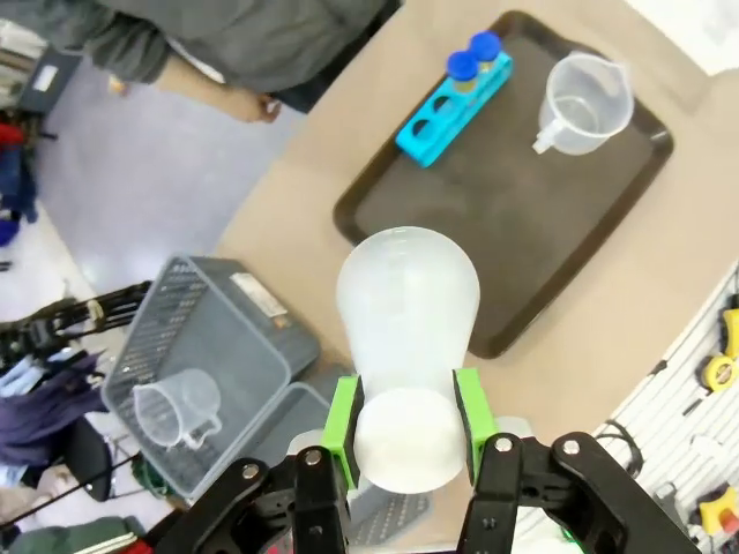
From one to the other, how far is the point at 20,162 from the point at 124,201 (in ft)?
3.54

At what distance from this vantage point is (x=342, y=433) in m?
0.12

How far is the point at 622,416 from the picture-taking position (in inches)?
23.97

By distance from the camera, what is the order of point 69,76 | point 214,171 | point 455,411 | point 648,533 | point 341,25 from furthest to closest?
point 69,76, point 214,171, point 341,25, point 455,411, point 648,533

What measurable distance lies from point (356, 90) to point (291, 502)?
1.808 ft

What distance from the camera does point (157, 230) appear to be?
1.75m

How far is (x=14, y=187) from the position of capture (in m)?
1.84

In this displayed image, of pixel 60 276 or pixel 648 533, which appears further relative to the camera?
pixel 60 276

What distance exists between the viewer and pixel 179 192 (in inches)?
66.75

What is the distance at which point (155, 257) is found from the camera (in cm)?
176.5

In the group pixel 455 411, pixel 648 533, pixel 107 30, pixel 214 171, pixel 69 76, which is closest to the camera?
pixel 648 533

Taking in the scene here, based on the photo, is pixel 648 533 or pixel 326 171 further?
pixel 326 171

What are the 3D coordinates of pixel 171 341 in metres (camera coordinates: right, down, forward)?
(-0.337, 0.097, 0.647)

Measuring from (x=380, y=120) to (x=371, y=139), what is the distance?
0.03 m

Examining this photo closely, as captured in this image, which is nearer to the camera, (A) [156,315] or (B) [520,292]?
(B) [520,292]

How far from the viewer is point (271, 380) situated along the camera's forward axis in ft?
2.00

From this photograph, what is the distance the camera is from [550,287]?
0.49 meters

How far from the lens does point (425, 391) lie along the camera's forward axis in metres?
0.12

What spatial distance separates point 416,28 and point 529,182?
27.0 centimetres

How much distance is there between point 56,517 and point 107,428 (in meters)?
1.50

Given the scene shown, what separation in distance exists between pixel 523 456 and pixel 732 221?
578 mm

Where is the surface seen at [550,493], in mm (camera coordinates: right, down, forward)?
(47, 55, 94)

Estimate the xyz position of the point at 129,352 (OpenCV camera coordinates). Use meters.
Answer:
(-0.367, 0.105, 0.558)
